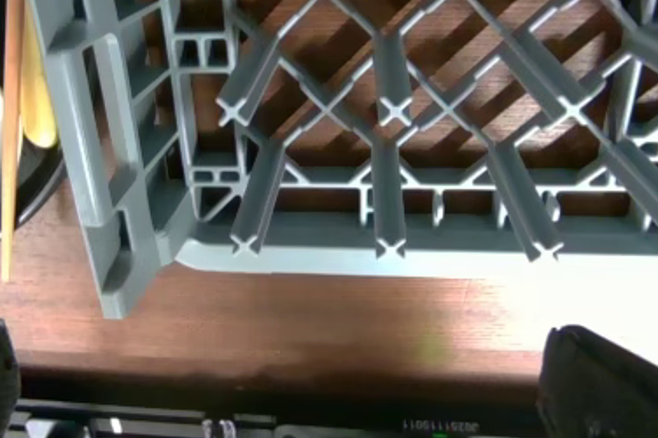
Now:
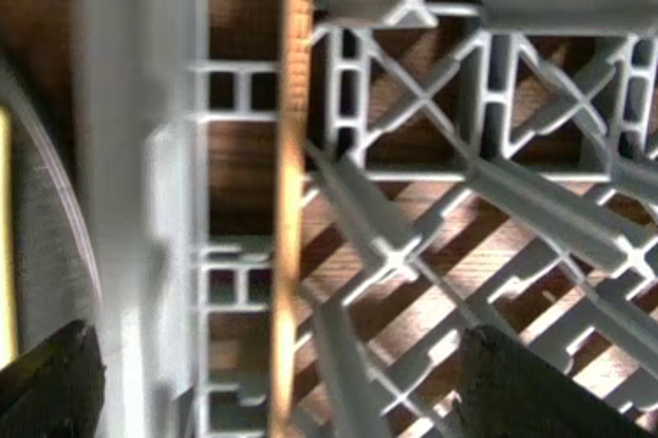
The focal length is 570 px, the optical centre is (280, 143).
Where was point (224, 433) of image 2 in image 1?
[189, 35]
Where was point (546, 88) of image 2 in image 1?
out of view
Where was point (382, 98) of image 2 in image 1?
out of view
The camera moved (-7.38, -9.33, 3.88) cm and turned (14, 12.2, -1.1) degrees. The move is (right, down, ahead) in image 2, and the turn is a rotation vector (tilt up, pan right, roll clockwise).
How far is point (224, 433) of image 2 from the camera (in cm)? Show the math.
Same point in image 1: (189, 35)
Lens distortion: small
With the camera's turn undone = (189, 35) rotated by (-14, -12.2, 1.1) degrees = (61, 171)
Shift in y = 171 − 433 = -262 px
Pixels from centre = 171 − 143 = 28 px
Depth = (focal length × move down − pixels from centre × move ahead) / shift = (570 × (-9.33) − 28 × 3.88) / (-262) = (-5318.1 − 108.64) / (-262) = -5426.74 / (-262) = 20.7 cm
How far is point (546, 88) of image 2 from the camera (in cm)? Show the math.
Same point in image 1: out of view, so can't triangulate
Estimated depth ≈ 19.5 cm
